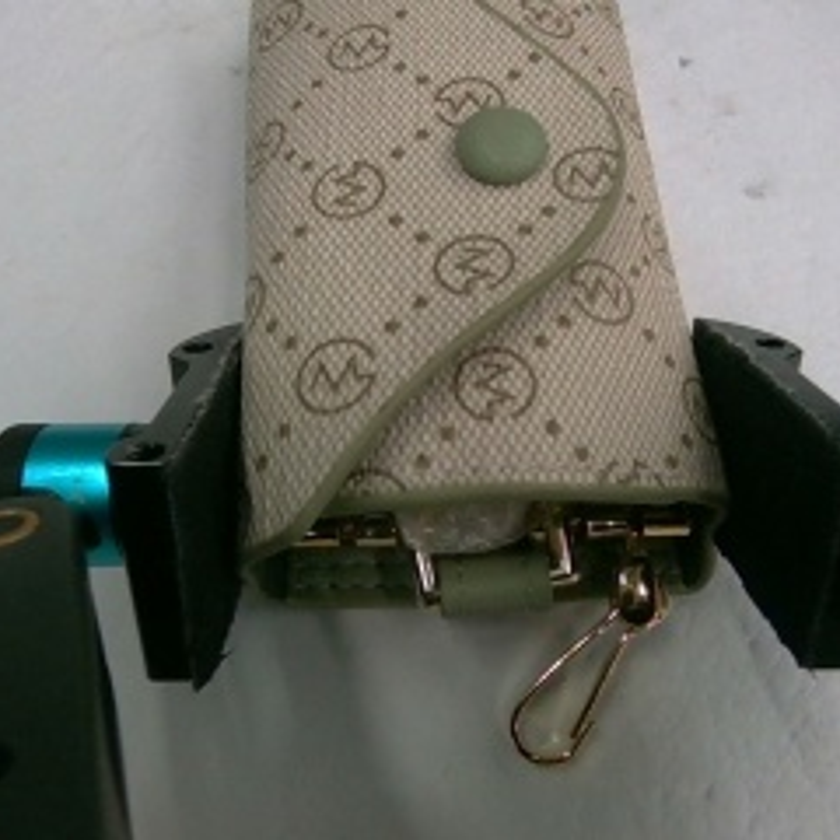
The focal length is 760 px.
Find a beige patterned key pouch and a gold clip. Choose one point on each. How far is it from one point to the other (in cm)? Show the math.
Beige patterned key pouch: at (474, 414), depth ≈ 7.5 cm
Gold clip: at (642, 600), depth ≈ 9.0 cm
Gap across the image ≈ 3.1 cm
Depth gap = 9.0 − 7.5 = 1.5 cm
Distance = √(gap across the image² + depth gap²) = √(3.1² + 1.5²) = 3.4 cm
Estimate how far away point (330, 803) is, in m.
0.089
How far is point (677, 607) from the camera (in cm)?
9.9
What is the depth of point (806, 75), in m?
0.141
